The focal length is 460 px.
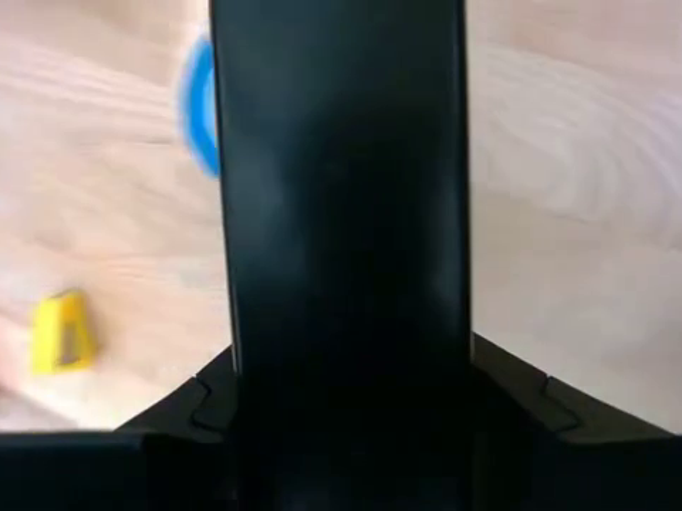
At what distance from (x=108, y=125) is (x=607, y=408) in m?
0.209

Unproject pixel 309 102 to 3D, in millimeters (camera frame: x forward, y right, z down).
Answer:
(60, -4, -20)

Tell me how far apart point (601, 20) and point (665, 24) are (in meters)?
0.018

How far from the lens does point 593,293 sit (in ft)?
0.576

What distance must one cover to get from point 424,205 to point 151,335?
195 mm

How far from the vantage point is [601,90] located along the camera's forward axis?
0.160m

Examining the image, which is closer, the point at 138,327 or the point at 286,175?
the point at 286,175

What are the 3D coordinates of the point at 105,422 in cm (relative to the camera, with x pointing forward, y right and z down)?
(23.9, -12.8, 9.1)

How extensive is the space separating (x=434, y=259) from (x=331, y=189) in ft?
0.054

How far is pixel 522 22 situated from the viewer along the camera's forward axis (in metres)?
0.160

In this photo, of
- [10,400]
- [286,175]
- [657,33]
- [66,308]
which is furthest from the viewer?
[10,400]

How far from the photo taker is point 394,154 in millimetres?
61

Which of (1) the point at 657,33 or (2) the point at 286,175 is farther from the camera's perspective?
(1) the point at 657,33

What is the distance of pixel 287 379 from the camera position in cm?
6.3

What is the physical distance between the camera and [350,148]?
0.061 meters

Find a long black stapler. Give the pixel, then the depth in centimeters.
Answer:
[341, 213], 6.2 centimeters

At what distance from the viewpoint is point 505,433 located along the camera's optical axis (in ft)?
0.231

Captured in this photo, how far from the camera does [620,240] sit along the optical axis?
0.170 m
